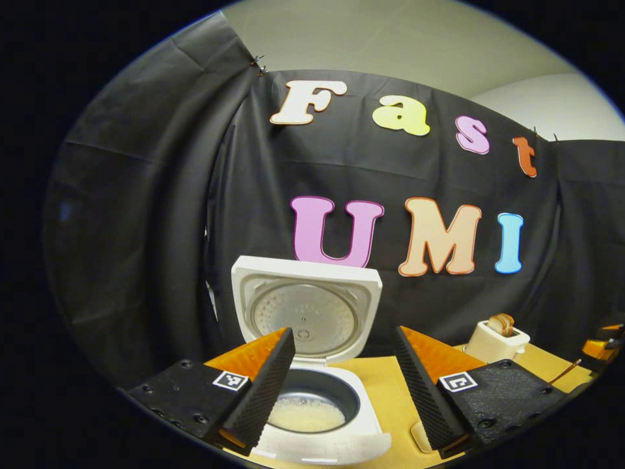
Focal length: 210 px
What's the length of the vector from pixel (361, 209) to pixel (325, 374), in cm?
53.2 cm
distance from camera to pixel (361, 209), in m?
0.641 m
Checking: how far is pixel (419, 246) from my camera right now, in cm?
62.6 cm
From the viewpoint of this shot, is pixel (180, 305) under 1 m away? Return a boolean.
true
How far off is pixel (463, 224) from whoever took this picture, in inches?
23.6 in
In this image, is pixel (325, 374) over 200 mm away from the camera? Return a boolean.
true
